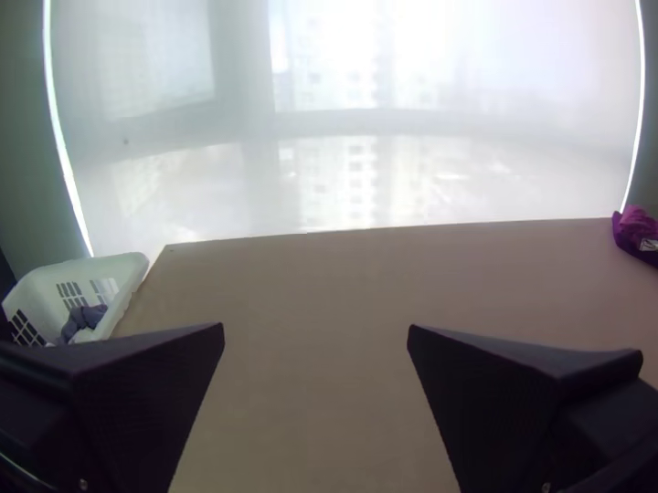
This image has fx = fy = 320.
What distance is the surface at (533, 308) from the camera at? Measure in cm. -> 37.2 cm
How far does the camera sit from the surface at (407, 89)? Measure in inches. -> 25.0 in
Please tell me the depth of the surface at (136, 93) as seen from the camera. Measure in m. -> 0.576 m
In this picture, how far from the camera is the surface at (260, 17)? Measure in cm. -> 53.2 cm
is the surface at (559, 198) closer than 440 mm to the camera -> Nope
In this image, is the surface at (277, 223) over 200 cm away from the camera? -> Nope
